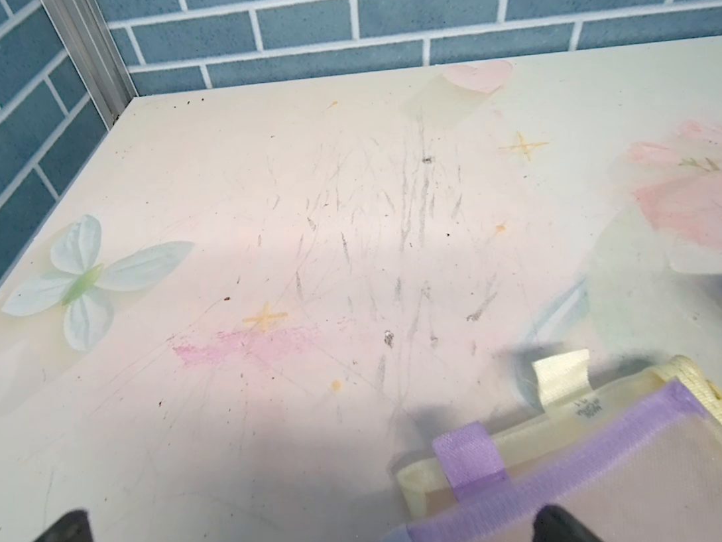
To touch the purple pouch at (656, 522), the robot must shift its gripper 115mm to the right, 52mm down and 33mm forward.
